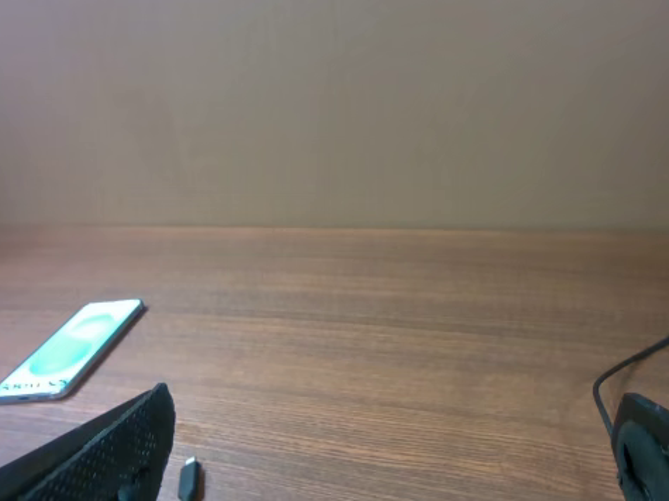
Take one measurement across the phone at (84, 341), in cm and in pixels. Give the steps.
True size: about 14.0 cm
Opposite edges: (19, 402), (130, 300)
Size in the image = sqrt((130 - 19)^2 + (402 - 300)^2) = 151 px
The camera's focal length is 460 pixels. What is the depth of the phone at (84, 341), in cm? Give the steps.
Distance from the camera = focal length * true size / size in the image = 460 * 14.0 / 151 = 42.6 cm
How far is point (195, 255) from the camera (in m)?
0.619
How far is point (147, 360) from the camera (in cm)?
41.7
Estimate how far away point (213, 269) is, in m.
0.574
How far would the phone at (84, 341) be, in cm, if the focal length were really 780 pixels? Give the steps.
Distance from the camera = focal length * true size / size in the image = 780 * 14.0 / 151 = 72.3 cm
